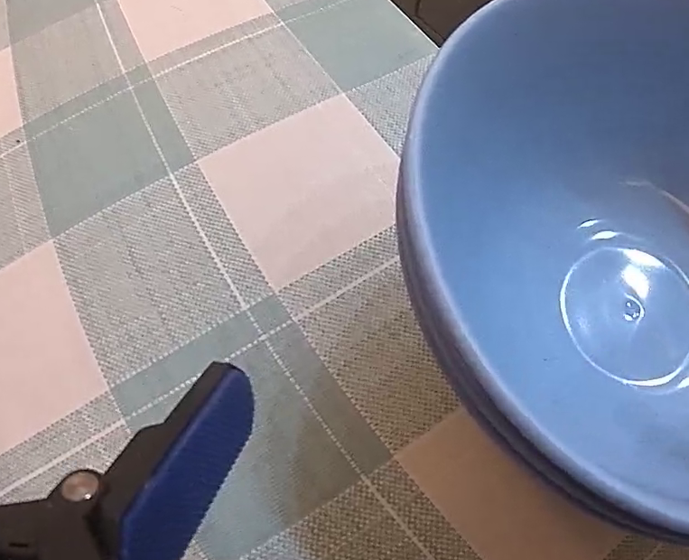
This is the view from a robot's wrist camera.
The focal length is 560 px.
point <224, 19> range from camera ... 0.275 m
point <90, 206> distance from lens ... 0.222 m
farther target (point <432, 144>, point <533, 211>) ... Point <533, 211>
lens-to-point <115, 443> distance ... 0.180 m
Euclidean point <533, 211>–point <432, 144> ... 0.059 m
depth at point <543, 186> ... 0.167 m
